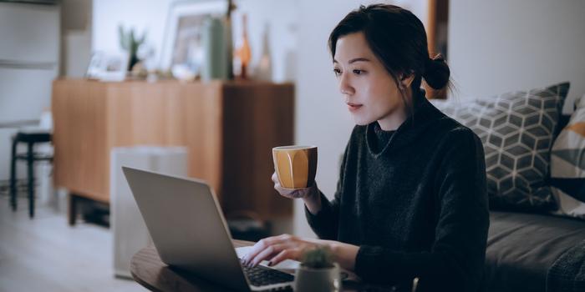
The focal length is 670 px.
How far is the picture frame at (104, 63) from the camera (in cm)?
479.3
